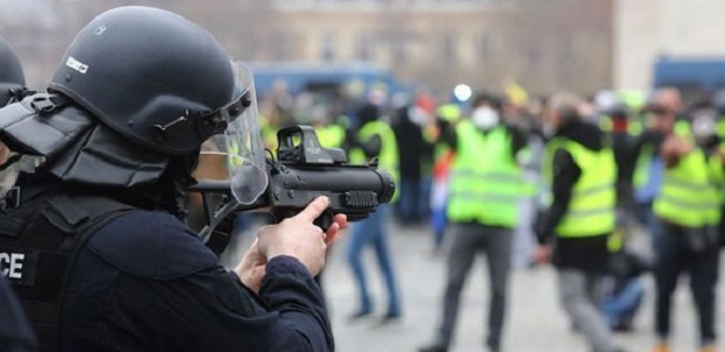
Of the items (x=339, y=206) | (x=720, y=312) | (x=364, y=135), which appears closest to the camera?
(x=339, y=206)

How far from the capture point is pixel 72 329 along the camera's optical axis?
13.9ft

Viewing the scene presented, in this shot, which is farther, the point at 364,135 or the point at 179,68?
the point at 364,135

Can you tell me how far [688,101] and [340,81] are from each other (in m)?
12.9

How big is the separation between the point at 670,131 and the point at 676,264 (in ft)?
5.83

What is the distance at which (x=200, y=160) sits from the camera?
5.00 m

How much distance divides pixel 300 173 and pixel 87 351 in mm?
883

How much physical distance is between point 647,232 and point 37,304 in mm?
28403

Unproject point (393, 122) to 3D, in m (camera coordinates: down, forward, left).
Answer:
(-0.79, 36.95, -0.47)

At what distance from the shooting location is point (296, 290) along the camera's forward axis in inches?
182

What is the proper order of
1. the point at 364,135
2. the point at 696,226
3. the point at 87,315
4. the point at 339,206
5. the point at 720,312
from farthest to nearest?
the point at 364,135 > the point at 720,312 > the point at 696,226 > the point at 339,206 > the point at 87,315

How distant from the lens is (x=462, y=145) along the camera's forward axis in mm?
16892

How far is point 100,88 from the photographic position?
451cm

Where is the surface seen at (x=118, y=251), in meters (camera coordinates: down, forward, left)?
(0.13, 4.20, 0.41)

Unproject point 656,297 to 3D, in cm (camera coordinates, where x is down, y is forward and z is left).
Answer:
(80, 1636, -194)

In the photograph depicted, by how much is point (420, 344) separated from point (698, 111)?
399 inches

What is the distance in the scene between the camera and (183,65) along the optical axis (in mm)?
4578

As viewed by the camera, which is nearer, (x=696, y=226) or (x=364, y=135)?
(x=696, y=226)

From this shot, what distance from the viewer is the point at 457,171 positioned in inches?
657

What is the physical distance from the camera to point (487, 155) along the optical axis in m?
16.7

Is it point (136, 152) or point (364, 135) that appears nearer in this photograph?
point (136, 152)

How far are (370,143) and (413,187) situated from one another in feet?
62.3

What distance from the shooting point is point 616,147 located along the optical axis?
24921mm
